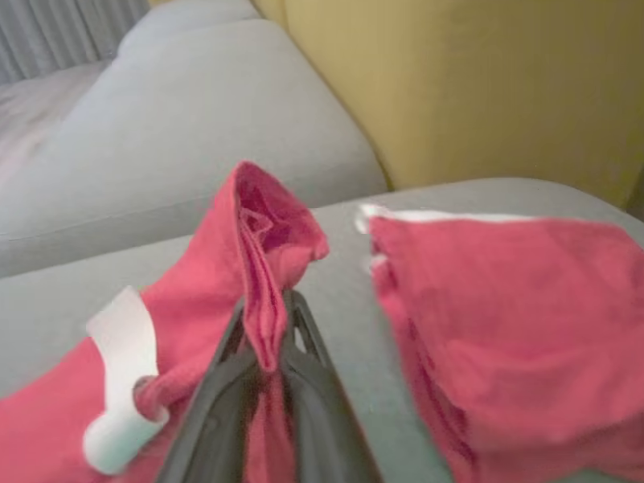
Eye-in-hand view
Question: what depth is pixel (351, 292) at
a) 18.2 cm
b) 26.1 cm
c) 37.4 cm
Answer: b

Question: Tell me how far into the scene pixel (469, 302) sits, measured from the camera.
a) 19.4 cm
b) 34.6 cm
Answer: a

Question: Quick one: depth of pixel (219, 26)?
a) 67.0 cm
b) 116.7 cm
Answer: b

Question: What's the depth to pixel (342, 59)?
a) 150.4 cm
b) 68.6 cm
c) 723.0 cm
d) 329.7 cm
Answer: b

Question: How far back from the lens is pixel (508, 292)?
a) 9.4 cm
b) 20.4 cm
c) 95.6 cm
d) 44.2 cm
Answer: b

